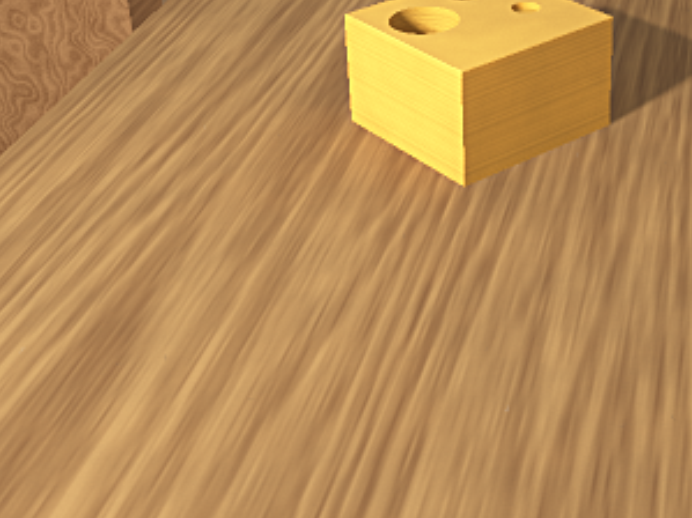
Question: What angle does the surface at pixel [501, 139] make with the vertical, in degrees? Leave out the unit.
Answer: 0

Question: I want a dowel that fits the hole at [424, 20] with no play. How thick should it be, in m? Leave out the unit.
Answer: 0.035

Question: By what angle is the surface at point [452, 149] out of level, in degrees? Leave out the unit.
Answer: 90

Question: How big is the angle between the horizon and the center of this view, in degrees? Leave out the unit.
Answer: 33

